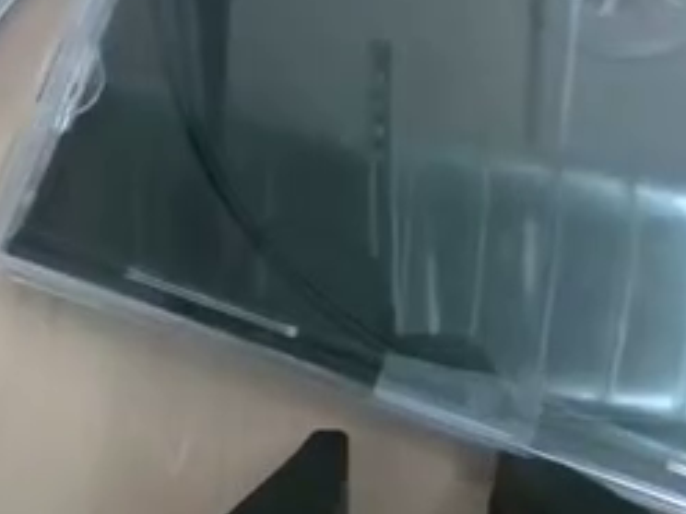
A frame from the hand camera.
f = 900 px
Prompt: How far is the spot at pixel (170, 84) from me, looking through this camera? Answer in cm.
Response: 11.8 centimetres.

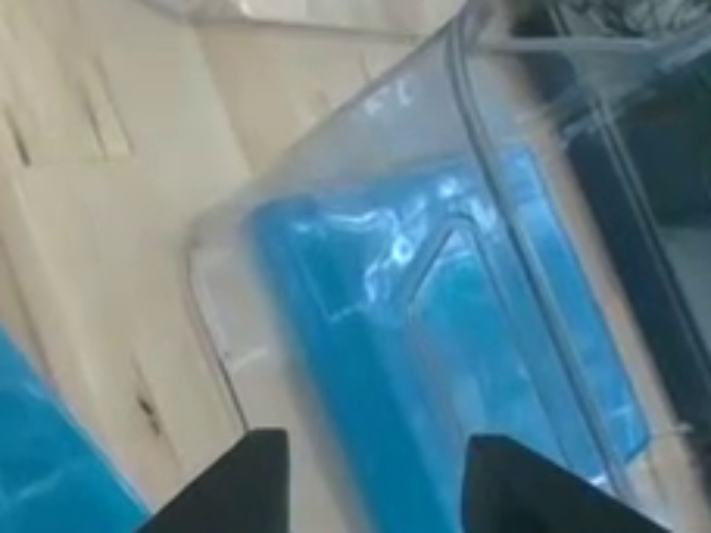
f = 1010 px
Prompt: How far is the spot at pixel (562, 197) from me, looking through this camera? Answer in cm.
Response: 49.0 centimetres.

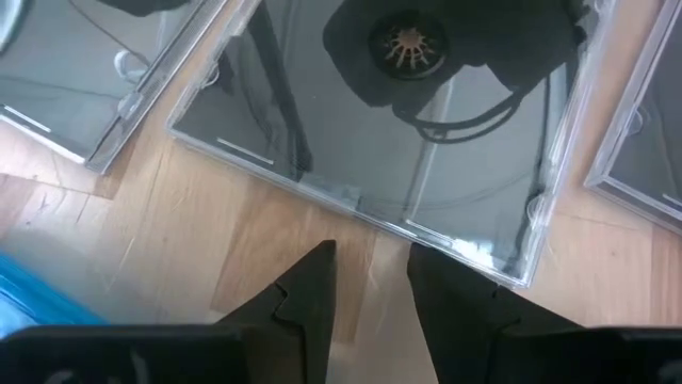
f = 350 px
Prompt: How far is the spot at pixel (537, 28) from me, looking through this camera? Answer in cm.
Response: 11.8 centimetres.

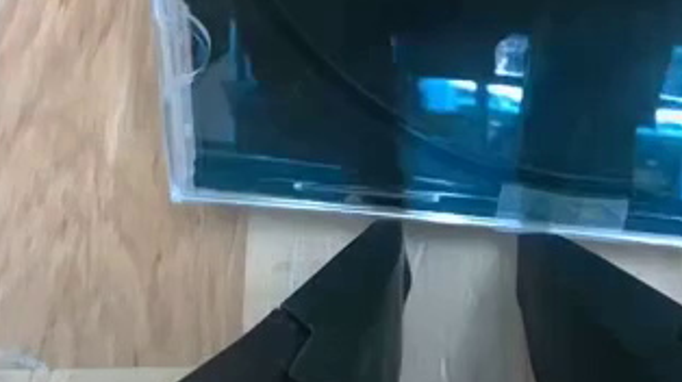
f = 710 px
Prompt: How far is the spot at pixel (465, 103) from me, looking through this camera? Answer in cm.
Response: 9.3 centimetres.

